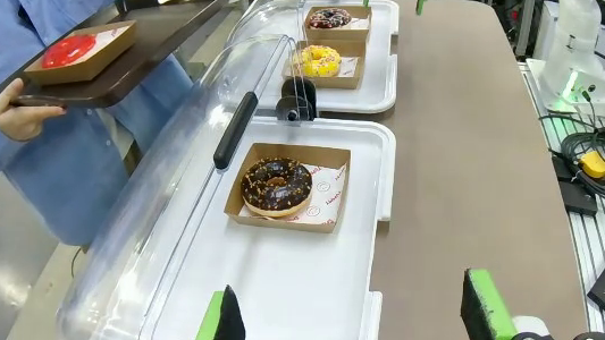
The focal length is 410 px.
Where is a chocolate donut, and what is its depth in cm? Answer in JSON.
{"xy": [277, 183], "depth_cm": 54.3}
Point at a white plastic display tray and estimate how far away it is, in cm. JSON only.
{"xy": [300, 282], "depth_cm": 45.4}
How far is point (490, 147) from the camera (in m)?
0.642
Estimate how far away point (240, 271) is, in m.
0.462
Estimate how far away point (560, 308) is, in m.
0.424
